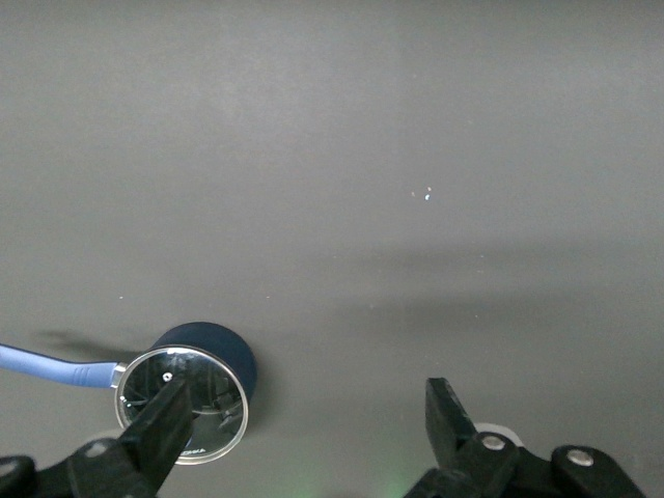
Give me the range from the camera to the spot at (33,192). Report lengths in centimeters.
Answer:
53.2 centimeters.
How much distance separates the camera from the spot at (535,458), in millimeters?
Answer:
107 millimeters.
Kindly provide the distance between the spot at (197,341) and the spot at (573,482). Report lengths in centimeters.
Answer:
50.4 centimeters.
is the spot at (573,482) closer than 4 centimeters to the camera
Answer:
No.
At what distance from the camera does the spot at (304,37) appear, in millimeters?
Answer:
476 millimeters.
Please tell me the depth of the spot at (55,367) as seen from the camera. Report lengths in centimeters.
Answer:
49.7 centimeters.
